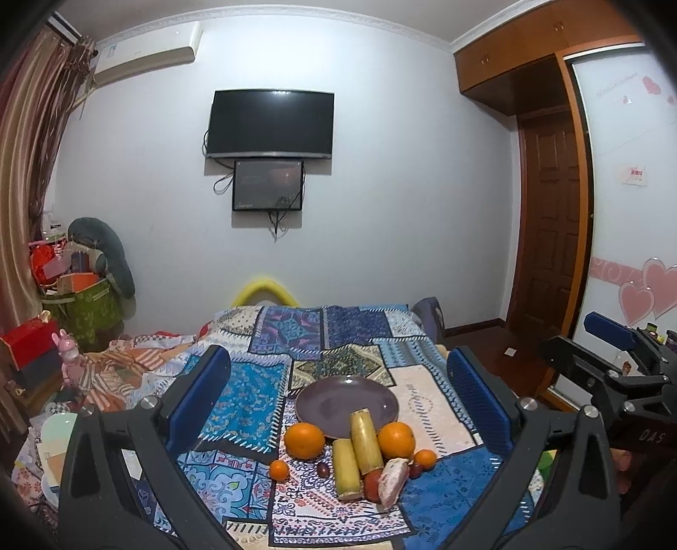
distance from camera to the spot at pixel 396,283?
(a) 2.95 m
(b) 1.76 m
b
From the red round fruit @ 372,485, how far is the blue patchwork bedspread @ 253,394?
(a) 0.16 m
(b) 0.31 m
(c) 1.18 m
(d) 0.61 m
b
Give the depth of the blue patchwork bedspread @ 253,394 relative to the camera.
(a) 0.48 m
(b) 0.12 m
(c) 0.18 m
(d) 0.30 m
a
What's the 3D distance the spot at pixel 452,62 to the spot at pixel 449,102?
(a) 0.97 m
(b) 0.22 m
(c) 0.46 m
c
